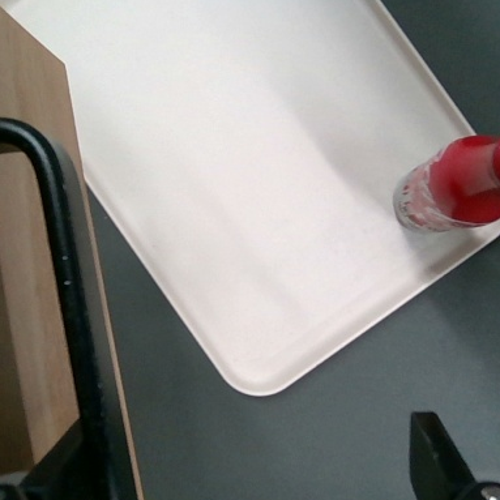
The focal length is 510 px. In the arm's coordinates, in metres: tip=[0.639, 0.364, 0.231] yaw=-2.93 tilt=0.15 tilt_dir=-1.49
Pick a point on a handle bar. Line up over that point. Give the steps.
Handle bar: pixel (75, 289)
Where the gripper would land: (272, 321)
Gap right in the picture ≈ -0.044 m
Gap up in the picture ≈ 0.043 m
Picture right, in the arm's axes = (cos(yaw), sin(yaw)) = (cos(-2.93), sin(-2.93)) = (-0.978, -0.210)
Picture up, in the arm's axes = (-sin(yaw), cos(yaw)) = (0.210, -0.978)
Move = gap right · picture right + gap up · picture up = -0.044 · (-0.978, -0.210) + 0.043 · (0.210, -0.978) = (0.052, -0.033) m
New position = tip + move = (0.639, 0.364) + (0.052, -0.033) = (0.691, 0.331) m
Length of the move = √(0.052² + (-0.033)²) = 0.062 m
Already lined up (within 0.02 m)? 0.062 ≥ 0.02, so no
